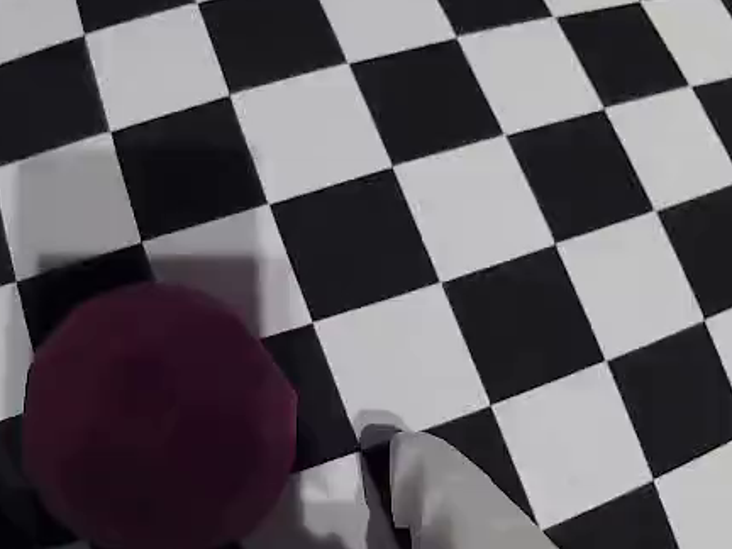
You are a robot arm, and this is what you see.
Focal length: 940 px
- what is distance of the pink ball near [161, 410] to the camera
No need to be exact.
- 99 millimetres
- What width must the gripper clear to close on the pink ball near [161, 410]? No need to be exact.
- 33 millimetres
